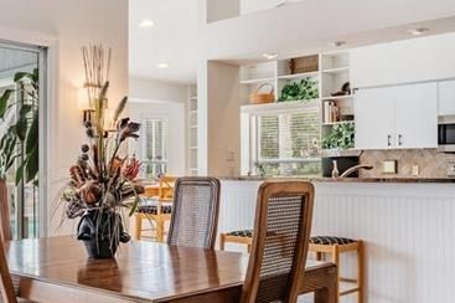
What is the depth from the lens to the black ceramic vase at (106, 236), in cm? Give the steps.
Opposite edges: (76, 234), (129, 235)
Real size parallel to the image plane: about 22.7 cm
Size in pixels = sqrt((129 - 76)^2 + (235 - 234)^2) = 53 px
Focal length: about 580 px
Depth = focal length * real size / size in pixels = 580 * 22.7 / 53 = 248.4 cm
